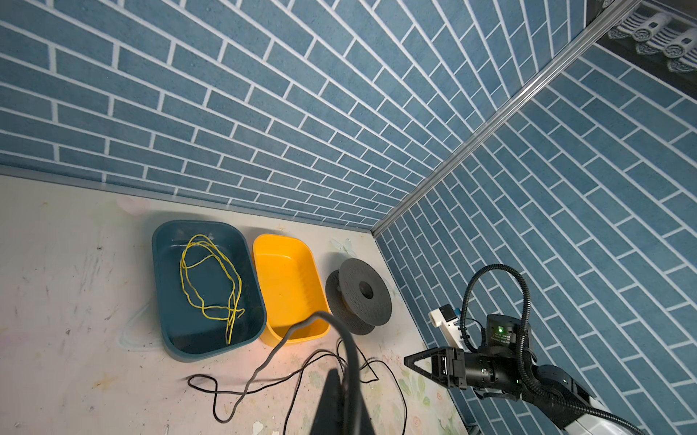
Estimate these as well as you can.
* **more distant: the spot at 586,189 or the spot at 80,202:** the spot at 586,189
* **more distant: the spot at 176,224 or the spot at 465,58:** the spot at 465,58
* **more distant: the spot at 277,202 or the spot at 312,384:** the spot at 277,202
* **the spot at 478,91 camera depth:** 682 mm
